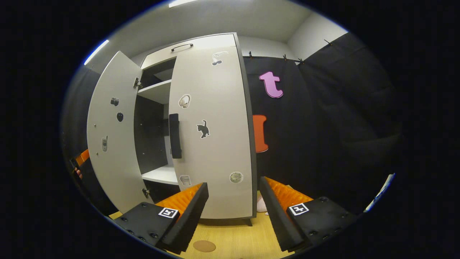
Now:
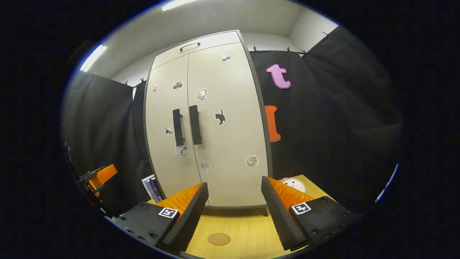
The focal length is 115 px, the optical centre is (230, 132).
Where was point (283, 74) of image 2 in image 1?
[276, 82]
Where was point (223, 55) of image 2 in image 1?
[214, 58]
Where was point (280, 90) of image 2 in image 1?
[271, 99]
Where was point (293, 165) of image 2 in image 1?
[279, 177]
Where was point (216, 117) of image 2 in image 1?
[199, 129]
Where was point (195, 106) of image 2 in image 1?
[176, 115]
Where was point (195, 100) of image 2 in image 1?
[176, 108]
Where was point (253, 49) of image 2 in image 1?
[249, 54]
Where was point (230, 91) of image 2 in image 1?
[217, 99]
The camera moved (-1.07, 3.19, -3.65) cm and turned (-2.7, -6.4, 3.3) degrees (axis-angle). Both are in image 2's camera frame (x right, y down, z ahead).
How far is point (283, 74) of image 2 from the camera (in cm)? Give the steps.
Same point in image 1: (276, 82)
Lens distortion: too large to triangulate
Depth by eye ≈ 81.0 cm
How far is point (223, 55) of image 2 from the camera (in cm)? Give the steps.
Same point in image 1: (214, 58)
Lens distortion: too large to triangulate
Depth by eye ≈ 37.5 cm
